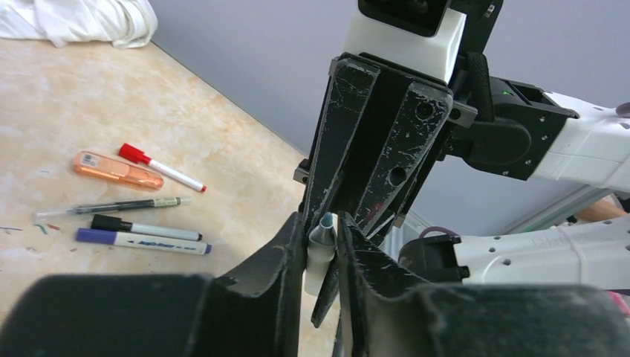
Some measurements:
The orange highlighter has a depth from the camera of 12.8 inches.
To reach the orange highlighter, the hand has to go left.
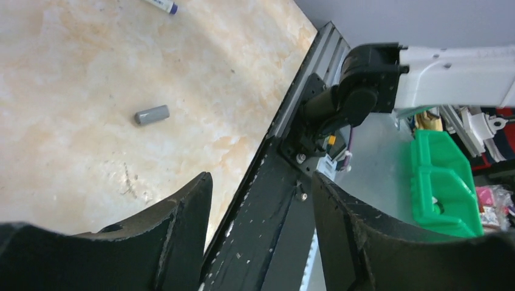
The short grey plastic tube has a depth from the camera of 10.1 inches.
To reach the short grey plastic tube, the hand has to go left.
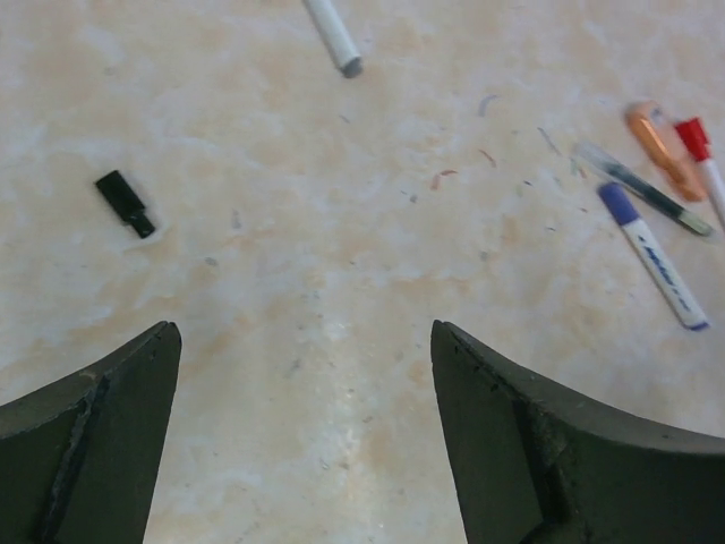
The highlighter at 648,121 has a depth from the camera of 13.8 inches.
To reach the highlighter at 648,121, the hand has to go right.
